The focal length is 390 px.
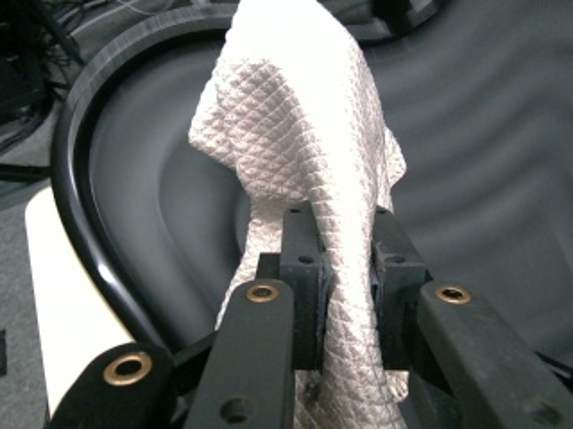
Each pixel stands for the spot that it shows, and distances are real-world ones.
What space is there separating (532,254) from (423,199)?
10.0 centimetres

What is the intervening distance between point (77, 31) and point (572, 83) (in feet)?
5.72

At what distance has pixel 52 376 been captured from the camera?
0.32 metres

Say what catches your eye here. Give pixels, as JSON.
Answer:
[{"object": "white quilted cloth", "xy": [301, 142]}]

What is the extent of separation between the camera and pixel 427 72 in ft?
1.38

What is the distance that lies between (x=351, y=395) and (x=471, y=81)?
418 millimetres

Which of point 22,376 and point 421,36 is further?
point 22,376

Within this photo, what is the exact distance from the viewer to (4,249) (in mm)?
1131

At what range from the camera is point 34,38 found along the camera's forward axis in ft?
4.79

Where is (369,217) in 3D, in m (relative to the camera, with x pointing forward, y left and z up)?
(0.091, -0.020, -0.001)

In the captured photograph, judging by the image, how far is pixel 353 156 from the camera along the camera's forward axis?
0.09 m

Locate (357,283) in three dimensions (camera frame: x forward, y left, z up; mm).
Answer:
(84, -15, -15)

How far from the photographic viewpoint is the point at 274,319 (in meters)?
0.07

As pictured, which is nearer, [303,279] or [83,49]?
[303,279]

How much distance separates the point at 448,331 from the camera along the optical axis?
6.2 cm

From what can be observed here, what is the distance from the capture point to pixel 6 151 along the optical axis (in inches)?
51.63

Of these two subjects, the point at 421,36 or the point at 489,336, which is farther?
the point at 421,36

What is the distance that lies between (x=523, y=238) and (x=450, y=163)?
0.09 m
